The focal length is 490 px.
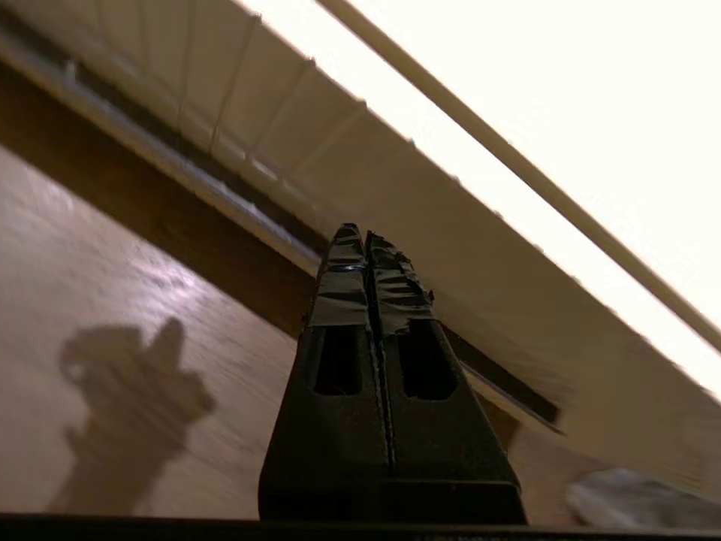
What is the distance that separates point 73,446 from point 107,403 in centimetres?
5.3

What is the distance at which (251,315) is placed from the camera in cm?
55.1

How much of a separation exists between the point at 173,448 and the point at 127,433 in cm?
5.0

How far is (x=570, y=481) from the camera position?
0.696 meters

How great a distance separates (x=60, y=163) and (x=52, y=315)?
0.161 meters

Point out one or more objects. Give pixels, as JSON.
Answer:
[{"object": "handle strip", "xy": [195, 161]}]

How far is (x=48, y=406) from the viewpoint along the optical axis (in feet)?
1.529

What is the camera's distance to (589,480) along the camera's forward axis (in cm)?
70.8

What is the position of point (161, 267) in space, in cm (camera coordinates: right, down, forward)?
(-22.0, -0.3, 51.8)

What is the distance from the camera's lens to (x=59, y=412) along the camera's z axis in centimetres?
47.0

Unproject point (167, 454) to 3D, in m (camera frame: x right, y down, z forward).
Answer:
(-0.208, 0.198, 0.504)

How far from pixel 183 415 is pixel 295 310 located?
0.559 feet

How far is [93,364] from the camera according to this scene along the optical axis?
1.590 feet

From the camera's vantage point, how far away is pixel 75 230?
48.9 cm

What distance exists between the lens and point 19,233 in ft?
1.537
